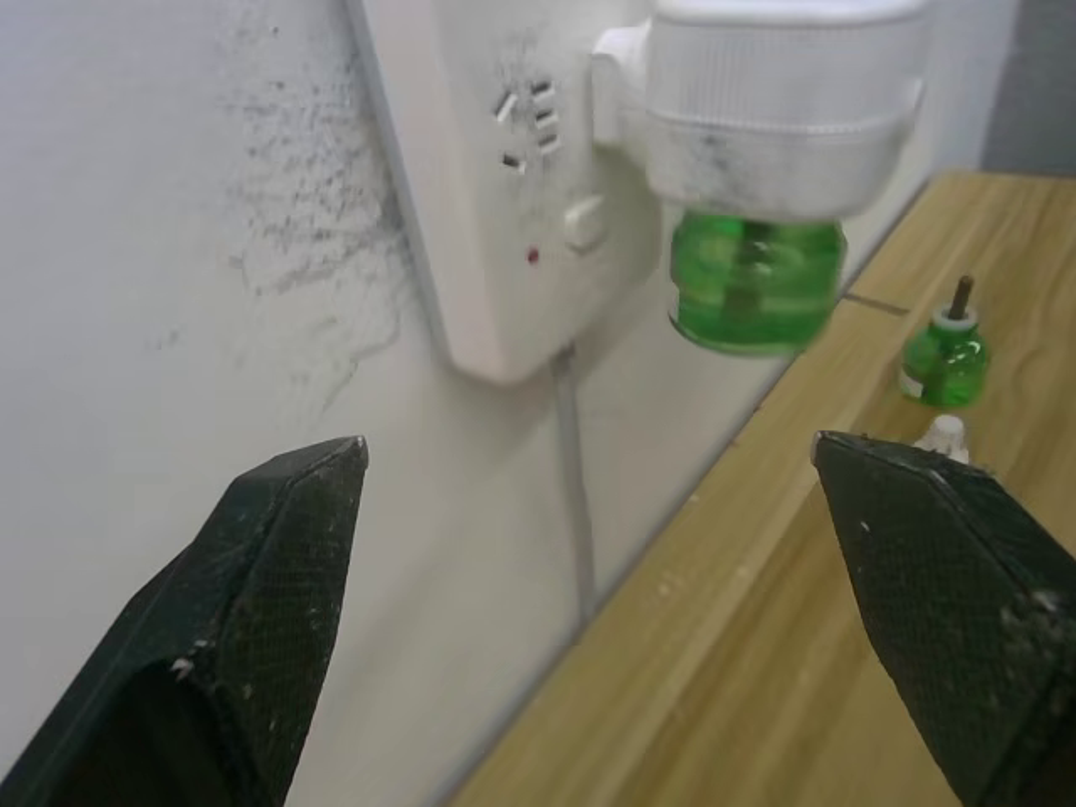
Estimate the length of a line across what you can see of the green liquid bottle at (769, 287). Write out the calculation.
Real size ≈ 4.4 cm
Edges: (674, 281), (836, 292)
Apparent size = √((836 − 674)² + (292 − 281)²) = 162 px
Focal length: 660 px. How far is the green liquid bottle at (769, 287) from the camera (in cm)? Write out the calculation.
Distance = focal length × real size ÷ apparent size = 660 × 4.4 ÷ 162 = 17.9 cm
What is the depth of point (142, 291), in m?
0.128
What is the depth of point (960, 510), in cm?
7.0
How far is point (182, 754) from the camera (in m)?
0.058
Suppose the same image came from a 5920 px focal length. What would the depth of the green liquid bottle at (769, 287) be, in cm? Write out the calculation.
Distance = focal length × real size ÷ apparent size = 5920 × 4.4 ÷ 162 = 160.8 cm
